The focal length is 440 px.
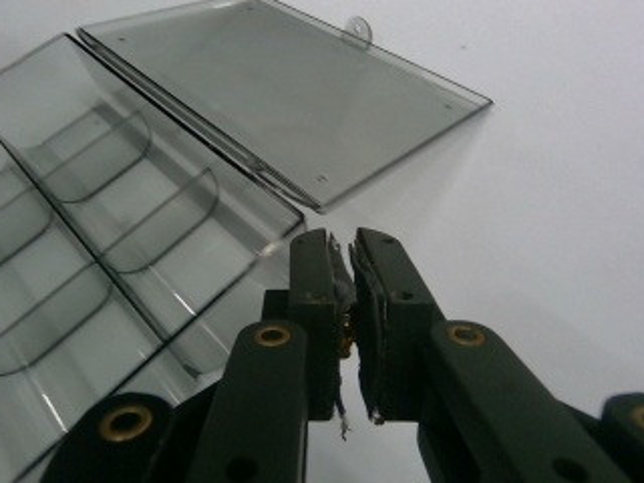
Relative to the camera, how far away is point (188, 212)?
0.673ft

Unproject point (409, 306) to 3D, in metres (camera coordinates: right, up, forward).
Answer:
(0.015, -0.011, 0.075)

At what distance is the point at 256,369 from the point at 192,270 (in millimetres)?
135

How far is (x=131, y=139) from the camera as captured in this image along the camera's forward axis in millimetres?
233

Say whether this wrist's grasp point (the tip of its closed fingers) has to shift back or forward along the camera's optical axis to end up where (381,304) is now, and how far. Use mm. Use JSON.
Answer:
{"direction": "back", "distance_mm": 34}

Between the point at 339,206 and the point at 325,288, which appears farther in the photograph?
the point at 339,206

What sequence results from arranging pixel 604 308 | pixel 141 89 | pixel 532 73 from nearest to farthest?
pixel 604 308 < pixel 141 89 < pixel 532 73

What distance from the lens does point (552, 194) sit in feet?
0.631

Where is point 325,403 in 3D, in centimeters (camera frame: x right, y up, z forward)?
(0.0, -2.9, 7.8)

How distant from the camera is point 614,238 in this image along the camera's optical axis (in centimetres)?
17.9

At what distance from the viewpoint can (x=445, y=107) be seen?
0.225 m

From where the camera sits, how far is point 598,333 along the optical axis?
16.0 cm

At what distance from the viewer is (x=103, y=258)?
19.4cm

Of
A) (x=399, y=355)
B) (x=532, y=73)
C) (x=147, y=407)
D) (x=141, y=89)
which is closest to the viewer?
(x=147, y=407)

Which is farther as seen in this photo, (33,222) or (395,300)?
(33,222)

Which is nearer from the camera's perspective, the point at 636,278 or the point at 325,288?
the point at 325,288

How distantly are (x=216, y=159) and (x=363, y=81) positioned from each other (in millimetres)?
93

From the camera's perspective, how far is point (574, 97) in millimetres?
220

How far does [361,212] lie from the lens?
197mm

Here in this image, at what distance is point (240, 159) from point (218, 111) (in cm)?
9.3

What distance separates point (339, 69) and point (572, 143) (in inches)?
4.97

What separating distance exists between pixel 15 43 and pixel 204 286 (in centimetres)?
26.4

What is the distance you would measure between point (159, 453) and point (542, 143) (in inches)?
8.31

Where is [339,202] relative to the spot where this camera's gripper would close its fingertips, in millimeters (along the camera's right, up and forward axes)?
(3, 24, 88)

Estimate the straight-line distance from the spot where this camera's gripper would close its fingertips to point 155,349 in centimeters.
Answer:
9.7

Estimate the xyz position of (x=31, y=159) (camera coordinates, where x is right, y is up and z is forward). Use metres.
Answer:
(-0.161, 0.045, 0.234)

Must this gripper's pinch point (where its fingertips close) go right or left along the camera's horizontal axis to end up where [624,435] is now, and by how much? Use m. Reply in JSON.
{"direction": "right", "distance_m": 0.032}
